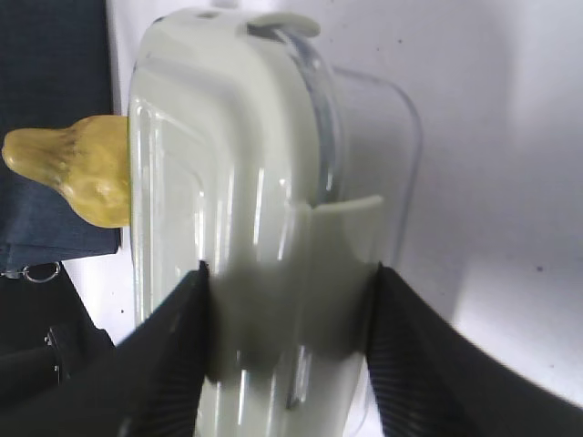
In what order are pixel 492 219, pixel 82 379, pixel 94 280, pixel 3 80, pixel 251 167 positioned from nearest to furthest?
pixel 82 379 → pixel 251 167 → pixel 492 219 → pixel 3 80 → pixel 94 280

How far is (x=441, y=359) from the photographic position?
7.6cm

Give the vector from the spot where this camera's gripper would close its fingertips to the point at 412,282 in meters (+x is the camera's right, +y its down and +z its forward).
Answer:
(0.040, 0.001, 0.025)

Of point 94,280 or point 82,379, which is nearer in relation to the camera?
point 82,379

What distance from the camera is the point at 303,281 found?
9.1 centimetres

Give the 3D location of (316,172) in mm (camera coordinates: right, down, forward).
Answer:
(5, -6, 89)

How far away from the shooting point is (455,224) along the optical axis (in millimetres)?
130

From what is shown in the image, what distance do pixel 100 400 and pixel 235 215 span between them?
0.044m

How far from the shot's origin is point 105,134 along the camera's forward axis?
10.48 inches

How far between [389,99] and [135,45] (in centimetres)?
23.4

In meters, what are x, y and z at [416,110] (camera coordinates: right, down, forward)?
(0.037, -0.028, 0.135)

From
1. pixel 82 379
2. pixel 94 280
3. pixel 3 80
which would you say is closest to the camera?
pixel 82 379

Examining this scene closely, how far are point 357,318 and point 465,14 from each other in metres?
0.084

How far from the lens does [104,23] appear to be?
1.168 feet

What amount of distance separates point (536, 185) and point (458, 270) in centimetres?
3.4

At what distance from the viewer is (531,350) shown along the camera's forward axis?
118mm

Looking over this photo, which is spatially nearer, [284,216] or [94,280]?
[284,216]

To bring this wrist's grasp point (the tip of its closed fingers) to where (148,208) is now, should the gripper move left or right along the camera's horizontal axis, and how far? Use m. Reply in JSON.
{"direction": "left", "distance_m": 0.045}

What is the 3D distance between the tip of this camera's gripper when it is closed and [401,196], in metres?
0.051

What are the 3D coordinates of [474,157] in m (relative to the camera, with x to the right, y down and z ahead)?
(0.049, -0.012, 0.123)

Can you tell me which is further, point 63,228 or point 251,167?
point 63,228

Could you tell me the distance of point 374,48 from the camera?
0.145 m

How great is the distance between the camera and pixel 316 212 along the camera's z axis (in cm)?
8.6

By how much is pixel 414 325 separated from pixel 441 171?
59 millimetres

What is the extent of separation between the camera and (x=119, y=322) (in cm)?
44.9

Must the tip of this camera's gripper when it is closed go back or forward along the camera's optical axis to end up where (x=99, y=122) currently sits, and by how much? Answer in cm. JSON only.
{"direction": "forward", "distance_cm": 15.1}

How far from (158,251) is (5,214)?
25.8 centimetres
